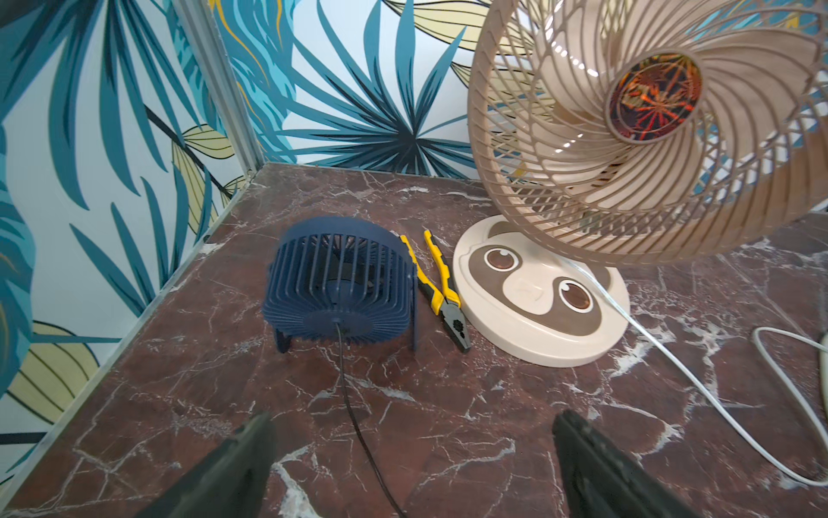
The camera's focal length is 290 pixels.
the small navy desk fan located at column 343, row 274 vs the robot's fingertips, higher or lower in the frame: Higher
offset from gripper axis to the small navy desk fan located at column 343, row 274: Left by 0.055 meters, down by 0.026 meters
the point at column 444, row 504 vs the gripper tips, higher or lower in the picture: Lower
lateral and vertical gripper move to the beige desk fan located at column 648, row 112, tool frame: Right by 0.145 meters, up by 0.082 meters
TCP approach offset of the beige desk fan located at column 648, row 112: 0.135 meters
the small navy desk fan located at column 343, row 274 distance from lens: 0.228 meters
